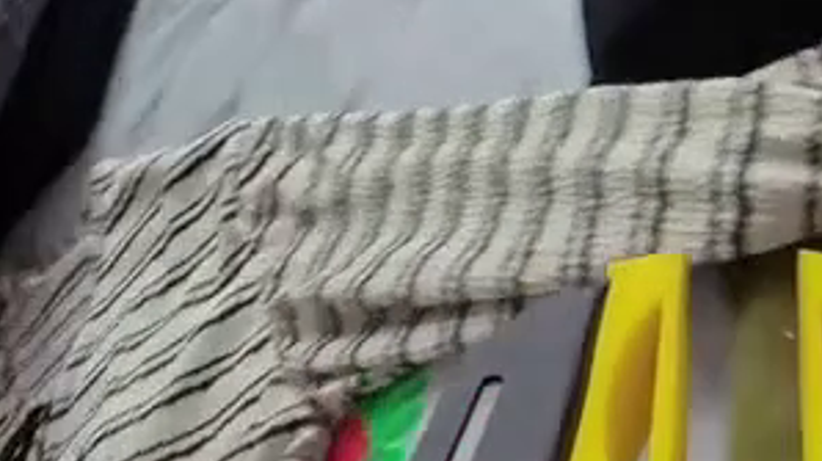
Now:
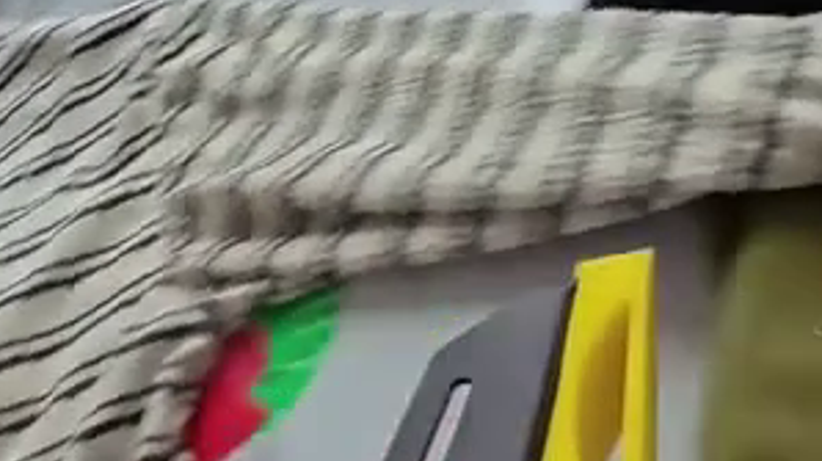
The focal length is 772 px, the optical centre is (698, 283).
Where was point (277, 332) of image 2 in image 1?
[373, 418]
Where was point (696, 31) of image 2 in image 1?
[666, 102]
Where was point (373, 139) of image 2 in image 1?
[422, 237]
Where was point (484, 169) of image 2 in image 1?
[512, 259]
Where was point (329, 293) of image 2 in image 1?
[409, 380]
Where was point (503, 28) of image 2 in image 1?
[513, 117]
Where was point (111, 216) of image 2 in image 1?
[227, 326]
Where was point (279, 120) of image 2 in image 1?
[348, 225]
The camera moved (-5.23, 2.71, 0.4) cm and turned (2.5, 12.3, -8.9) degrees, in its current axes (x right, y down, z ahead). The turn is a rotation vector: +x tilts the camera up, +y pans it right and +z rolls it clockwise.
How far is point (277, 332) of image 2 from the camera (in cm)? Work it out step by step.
Same point in image 1: (373, 418)
Lens distortion: too large to triangulate
Estimated depth: about 26.4 cm
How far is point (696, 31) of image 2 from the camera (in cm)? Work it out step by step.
Same point in image 1: (666, 102)
Lens distortion: small
With the camera's turn undone = (666, 102) rotated by (-2.5, -12.3, 8.9) degrees = (524, 117)
Shift in x = 524 - 696 = -172 px
Pixels from centre = 524 - 698 = -174 px
Depth = (focal length * move right - pixels from centre * move ahead) / shift = (772 * (-5.23) - (-174) * 0.4) / (-172) = (-4037.56 - (-69.6)) / (-172) = -3967.96 / (-172) = 23.1 cm
